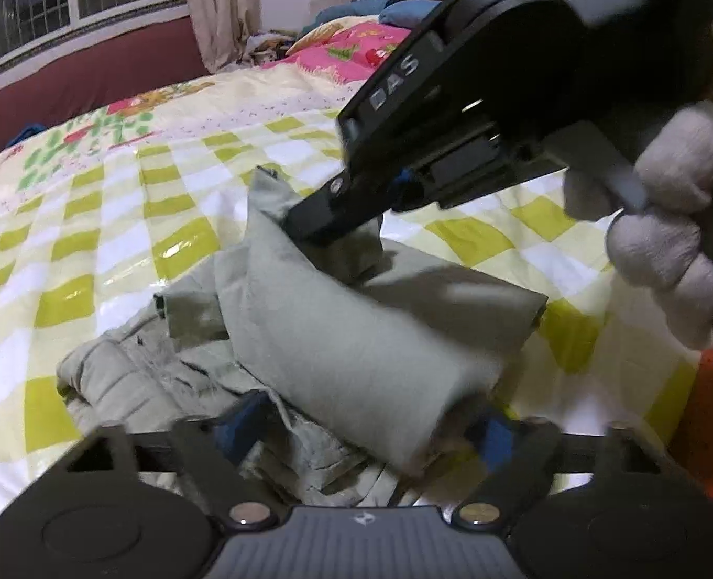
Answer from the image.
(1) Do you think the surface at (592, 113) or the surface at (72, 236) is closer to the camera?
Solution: surface at (592, 113)
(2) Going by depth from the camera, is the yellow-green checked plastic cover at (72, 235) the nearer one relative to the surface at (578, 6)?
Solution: no
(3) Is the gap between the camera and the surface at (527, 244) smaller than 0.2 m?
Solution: no
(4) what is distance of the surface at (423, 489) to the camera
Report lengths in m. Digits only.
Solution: 0.15
